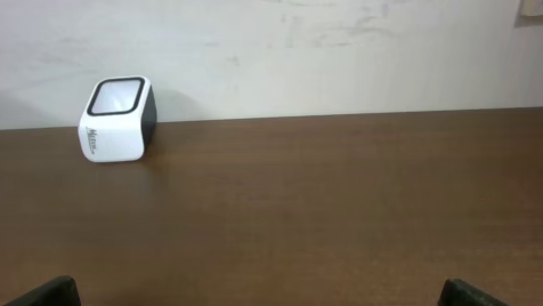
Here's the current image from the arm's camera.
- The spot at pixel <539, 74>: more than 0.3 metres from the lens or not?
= yes
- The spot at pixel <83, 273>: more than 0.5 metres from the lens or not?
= no
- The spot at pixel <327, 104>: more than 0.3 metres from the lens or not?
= yes
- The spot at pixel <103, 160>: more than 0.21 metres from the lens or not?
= yes
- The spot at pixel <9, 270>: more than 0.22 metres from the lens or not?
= yes
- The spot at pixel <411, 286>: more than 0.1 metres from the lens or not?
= yes
